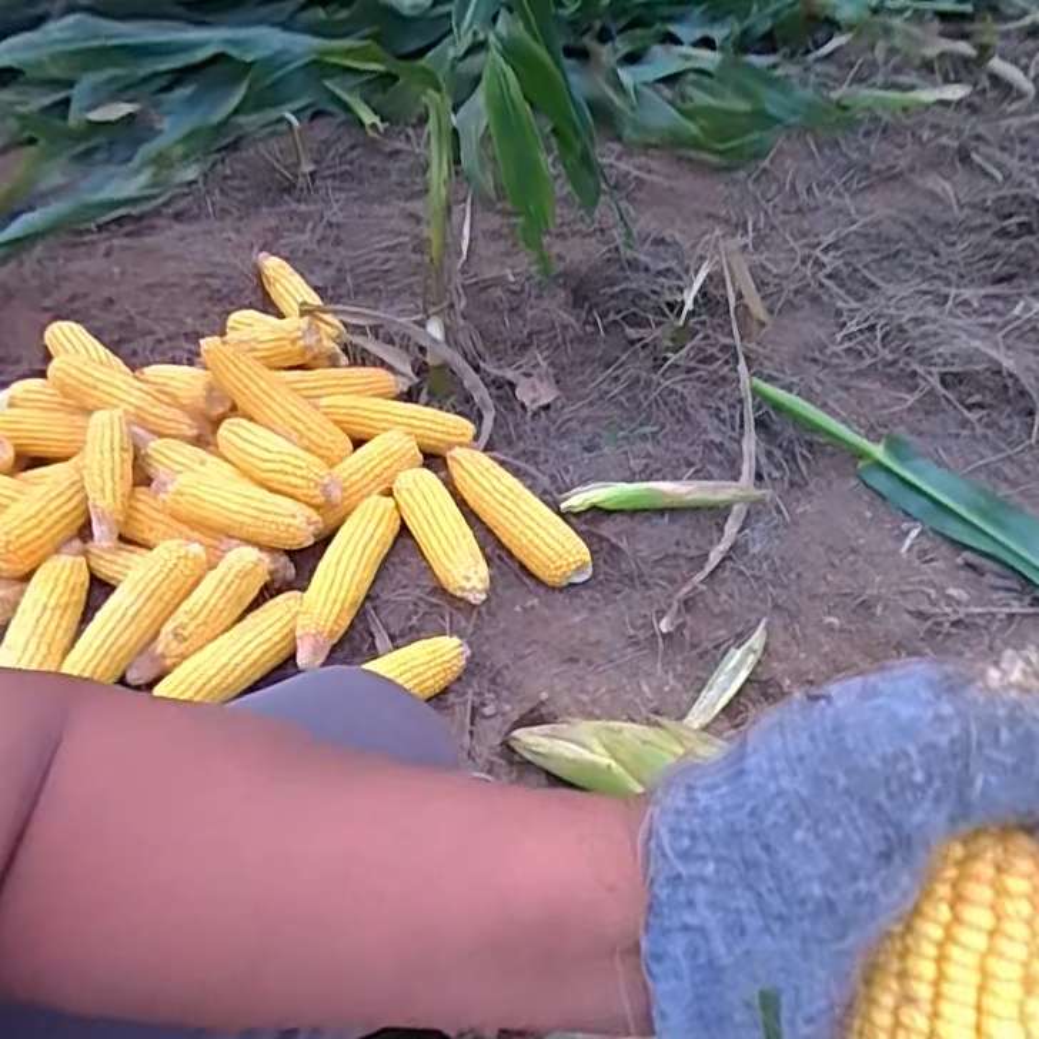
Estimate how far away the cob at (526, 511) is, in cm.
90.3
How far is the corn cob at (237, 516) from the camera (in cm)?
88.9
